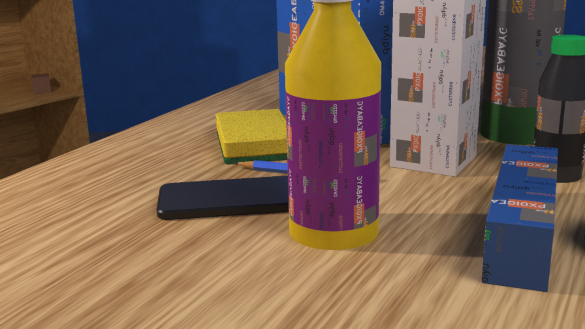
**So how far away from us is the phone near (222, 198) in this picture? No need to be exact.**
Approximately 24 inches.

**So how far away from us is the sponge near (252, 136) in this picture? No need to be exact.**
Approximately 28 inches.

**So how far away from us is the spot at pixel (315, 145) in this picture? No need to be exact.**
Approximately 20 inches.

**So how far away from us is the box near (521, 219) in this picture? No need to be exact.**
Approximately 18 inches.

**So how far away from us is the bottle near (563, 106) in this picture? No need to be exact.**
Approximately 24 inches.

